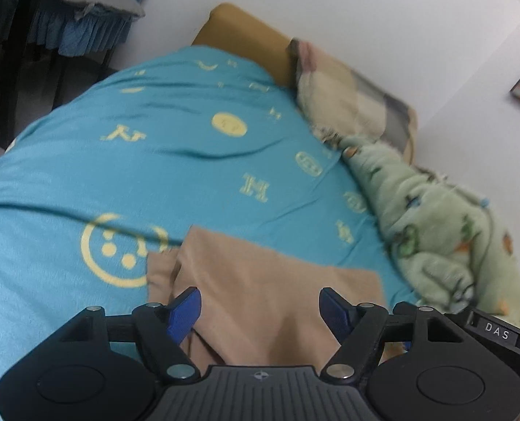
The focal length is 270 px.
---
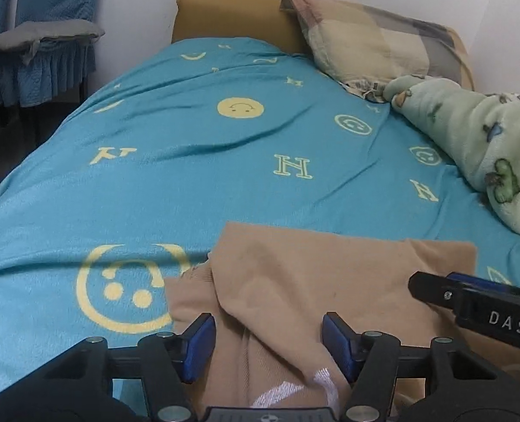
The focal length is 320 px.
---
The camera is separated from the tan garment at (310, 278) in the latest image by 6.5 in.
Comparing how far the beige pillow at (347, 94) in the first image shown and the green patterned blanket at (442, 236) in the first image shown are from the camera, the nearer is the green patterned blanket.
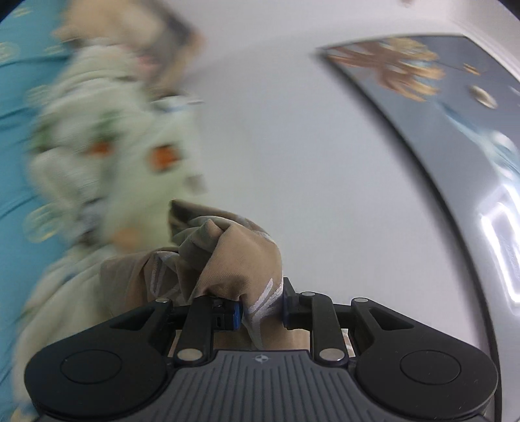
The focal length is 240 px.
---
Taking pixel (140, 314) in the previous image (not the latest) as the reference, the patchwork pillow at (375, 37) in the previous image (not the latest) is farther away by 24.0 in.
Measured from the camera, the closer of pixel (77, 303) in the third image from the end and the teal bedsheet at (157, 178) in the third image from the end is pixel (77, 303) in the third image from the end.
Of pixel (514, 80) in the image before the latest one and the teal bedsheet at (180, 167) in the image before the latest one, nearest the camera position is the teal bedsheet at (180, 167) in the image before the latest one.
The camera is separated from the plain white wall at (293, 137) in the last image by 26.5 in.
